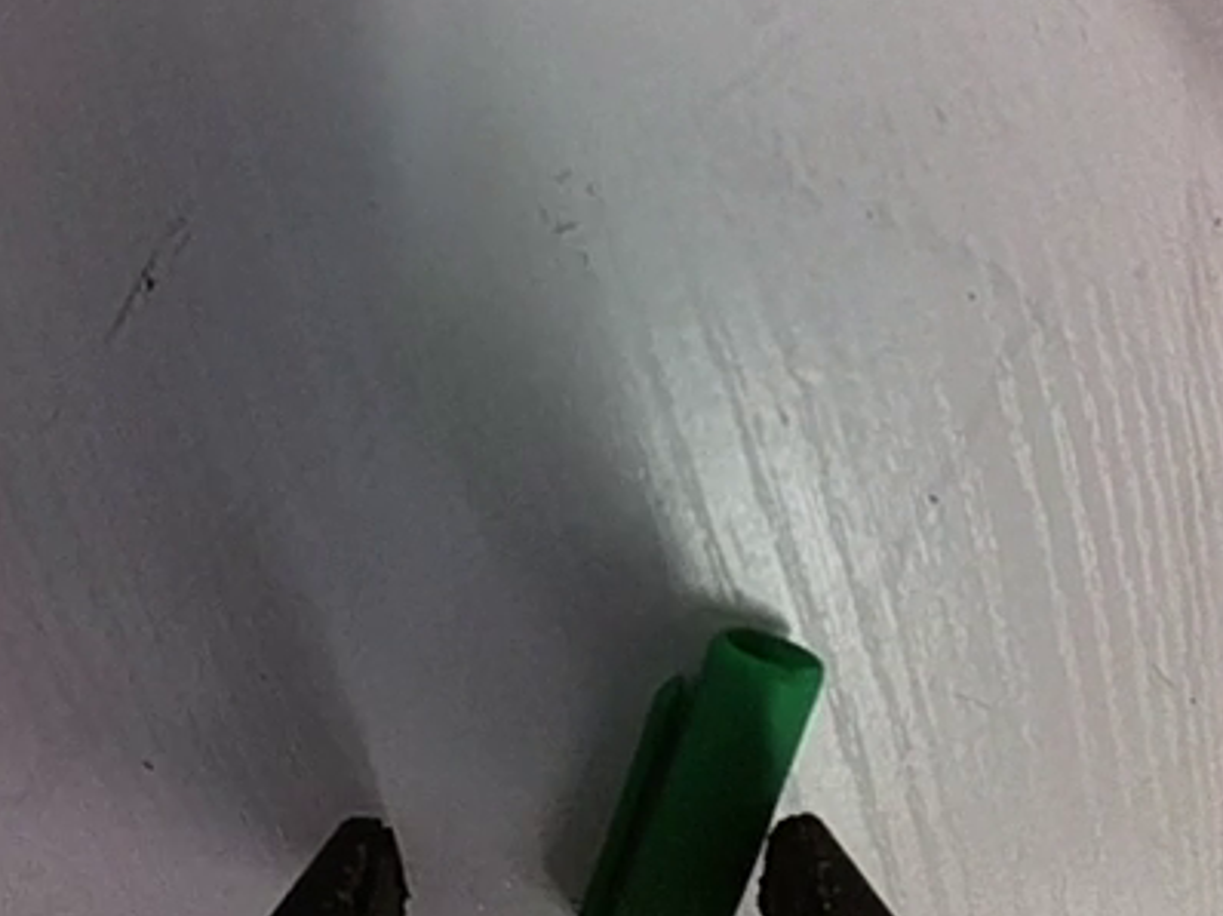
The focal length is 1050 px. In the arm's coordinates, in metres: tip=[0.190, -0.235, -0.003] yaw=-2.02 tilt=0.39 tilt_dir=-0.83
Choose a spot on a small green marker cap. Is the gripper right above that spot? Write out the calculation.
Small green marker cap: pixel (726, 730)
Going straight down, the gripper lands at: (595, 844)
Error right in the image ≈ 0.012 m
Error up in the image ≈ 0.015 m
Image right, in the arm's axes = (cos(yaw), sin(yaw)) = (cos(-2.02), sin(-2.02)) = (-0.434, -0.901)
Image up, in the arm's axes = (-sin(yaw), cos(yaw)) = (0.901, -0.434)
Move = error right · image right + error up · image up = 0.012 · (-0.434, -0.901) + 0.015 · (0.901, -0.434) = (0.008, -0.017) m
Target = tip + move = (0.190, -0.235) + (0.008, -0.017) = (0.198, -0.252) m
Distance to move = √(0.008² + (-0.017)²) = 0.019 m
Lined up (within 0.02 m)? 0.019 < 0.02, so yes
